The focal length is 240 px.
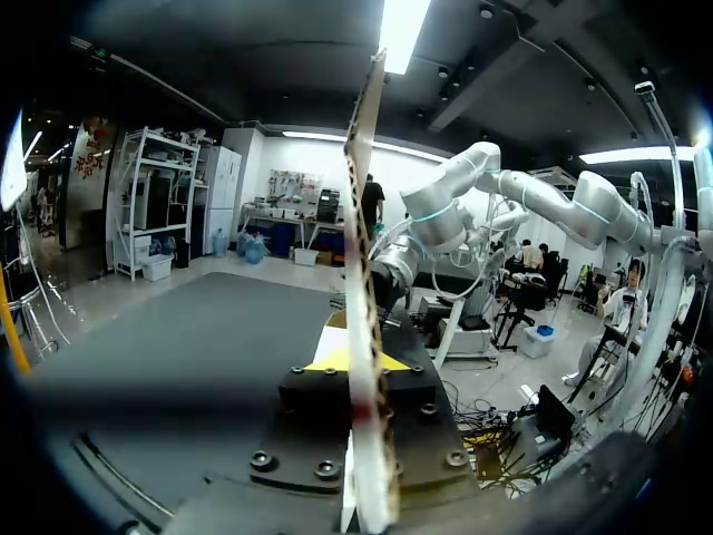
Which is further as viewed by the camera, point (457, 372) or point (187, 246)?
point (187, 246)

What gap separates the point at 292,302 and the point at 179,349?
1.131 ft

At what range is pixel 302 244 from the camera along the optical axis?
436.8cm

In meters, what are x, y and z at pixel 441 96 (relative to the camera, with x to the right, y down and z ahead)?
(1.320, -2.622, 2.894)

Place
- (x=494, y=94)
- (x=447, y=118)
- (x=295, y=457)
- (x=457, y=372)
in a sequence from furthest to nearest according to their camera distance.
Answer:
(x=447, y=118)
(x=494, y=94)
(x=457, y=372)
(x=295, y=457)

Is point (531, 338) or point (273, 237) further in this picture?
point (273, 237)

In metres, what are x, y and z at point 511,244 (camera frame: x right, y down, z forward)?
(1.160, -0.127, 1.508)

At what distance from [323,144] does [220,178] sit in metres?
2.401

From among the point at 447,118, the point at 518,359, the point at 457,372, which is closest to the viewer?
the point at 457,372

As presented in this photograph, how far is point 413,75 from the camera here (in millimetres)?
2659

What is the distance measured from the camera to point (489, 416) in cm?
104.6

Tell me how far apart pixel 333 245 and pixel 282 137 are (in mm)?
2863

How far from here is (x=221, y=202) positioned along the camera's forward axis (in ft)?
11.849

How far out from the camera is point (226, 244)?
12.222 feet

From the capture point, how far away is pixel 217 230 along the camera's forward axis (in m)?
3.651

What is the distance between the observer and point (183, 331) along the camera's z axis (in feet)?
1.162

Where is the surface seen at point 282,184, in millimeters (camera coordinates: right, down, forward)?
(-1683, -1704, 4824)

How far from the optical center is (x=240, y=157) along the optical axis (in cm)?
394.6

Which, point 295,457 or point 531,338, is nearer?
point 295,457

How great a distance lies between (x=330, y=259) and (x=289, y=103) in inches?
137.32

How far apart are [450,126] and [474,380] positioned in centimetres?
479.2

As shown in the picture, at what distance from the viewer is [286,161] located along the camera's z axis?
4.762m

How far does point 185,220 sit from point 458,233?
12.283 ft
